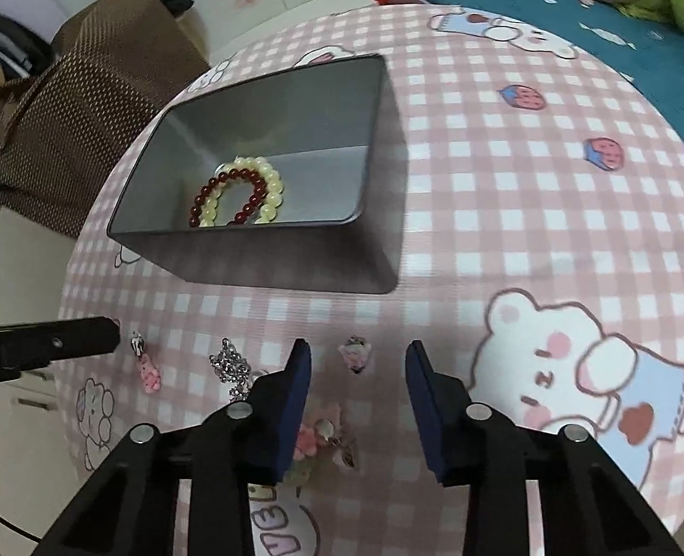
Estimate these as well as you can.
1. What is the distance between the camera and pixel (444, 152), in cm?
17.6 centimeters
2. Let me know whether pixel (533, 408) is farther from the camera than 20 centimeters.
No
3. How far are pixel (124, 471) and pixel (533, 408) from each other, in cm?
14.6 centimeters
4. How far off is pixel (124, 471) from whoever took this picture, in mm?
52 millimeters
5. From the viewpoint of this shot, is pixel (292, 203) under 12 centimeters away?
No
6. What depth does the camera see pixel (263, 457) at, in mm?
66 millimeters
